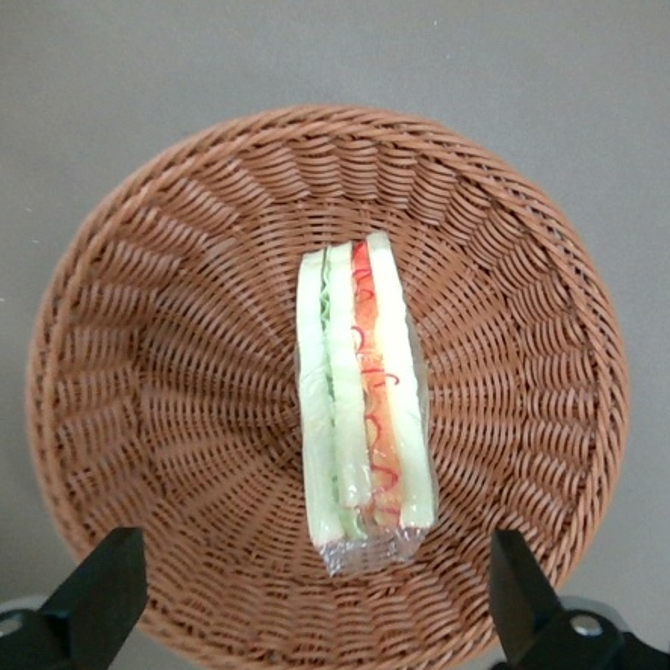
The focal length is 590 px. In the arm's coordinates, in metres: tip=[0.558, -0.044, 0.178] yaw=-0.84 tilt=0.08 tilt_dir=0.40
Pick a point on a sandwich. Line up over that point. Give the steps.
Sandwich: at (366, 407)
Spot straight below the gripper: (328, 474)
Offset right in the picture ≈ 0.015 m
Offset up in the picture ≈ 0.023 m
Picture right, in the arm's axes = (cos(yaw), sin(yaw)) = (cos(-0.84), sin(-0.84)) = (0.667, -0.745)
Picture up, in the arm's axes = (-sin(yaw), cos(yaw)) = (0.745, 0.667)
Move = offset right × picture right + offset up × picture up = 0.015 × (0.667, -0.745) + 0.023 × (0.745, 0.667) = (0.027, 0.004) m
New position = tip + move = (0.558, -0.044) + (0.027, 0.004) = (0.585, -0.040) m
Length of the move = √(0.027² + 0.004²) = 0.027 m
Lined up to begin with (within 0.02 m)? 0.027 ≥ 0.02, so no
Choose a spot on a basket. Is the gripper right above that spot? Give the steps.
Basket: at (165, 295)
Spot straight below the gripper: (328, 474)
Offset right in the picture ≈ -0.092 m
Offset up in the picture ≈ 0.069 m
Picture right, in the arm's axes = (cos(yaw), sin(yaw)) = (cos(-0.84), sin(-0.84)) = (0.667, -0.745)
Picture up, in the arm's axes = (-sin(yaw), cos(yaw)) = (0.745, 0.667)
Move = offset right × picture right + offset up × picture up = -0.092 × (0.667, -0.745) + 0.069 × (0.745, 0.667) = (-0.010, 0.115) m
New position = tip + move = (0.558, -0.044) + (-0.010, 0.115) = (0.548, 0.071) m
Length of the move = √((-0.010)² + 0.115²) = 0.115 m
Lined up (within 0.02 m)? 0.115 ≥ 0.02, so no
